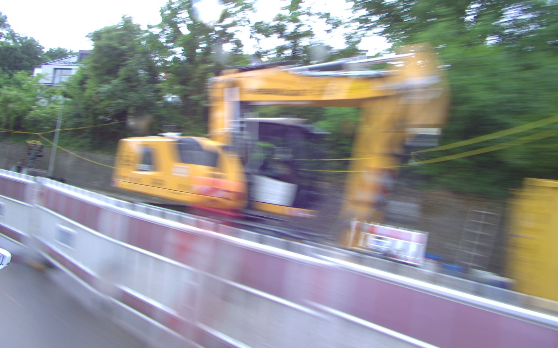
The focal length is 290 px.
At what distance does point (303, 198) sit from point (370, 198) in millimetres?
2424

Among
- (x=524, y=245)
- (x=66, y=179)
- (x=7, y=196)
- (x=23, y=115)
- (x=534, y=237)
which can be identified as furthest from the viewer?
(x=23, y=115)

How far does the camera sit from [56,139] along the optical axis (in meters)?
17.7

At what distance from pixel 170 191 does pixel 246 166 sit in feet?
4.54

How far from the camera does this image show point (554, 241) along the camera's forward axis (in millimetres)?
4853

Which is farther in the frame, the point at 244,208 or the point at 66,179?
the point at 66,179

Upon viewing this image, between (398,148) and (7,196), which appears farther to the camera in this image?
(7,196)

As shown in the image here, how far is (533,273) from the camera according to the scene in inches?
194

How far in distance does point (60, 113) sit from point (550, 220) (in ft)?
69.0

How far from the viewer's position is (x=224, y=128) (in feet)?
18.8

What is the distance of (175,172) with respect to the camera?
500 cm

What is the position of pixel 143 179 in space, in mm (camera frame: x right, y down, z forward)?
(-2643, -43, 5556)

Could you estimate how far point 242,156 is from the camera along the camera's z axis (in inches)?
221

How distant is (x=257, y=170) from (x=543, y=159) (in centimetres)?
687

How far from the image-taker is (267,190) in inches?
226

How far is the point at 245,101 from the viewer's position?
5.17 m

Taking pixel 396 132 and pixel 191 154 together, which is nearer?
pixel 396 132

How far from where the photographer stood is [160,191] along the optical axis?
5177 millimetres

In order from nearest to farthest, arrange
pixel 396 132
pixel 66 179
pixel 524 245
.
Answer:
pixel 396 132
pixel 524 245
pixel 66 179

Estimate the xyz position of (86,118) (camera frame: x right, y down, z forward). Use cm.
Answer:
(-1055, -334, 1564)

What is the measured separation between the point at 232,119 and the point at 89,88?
13.2 m

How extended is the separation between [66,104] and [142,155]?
14900 millimetres

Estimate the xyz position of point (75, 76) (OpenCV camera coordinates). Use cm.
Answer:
(-1200, -599, 1684)
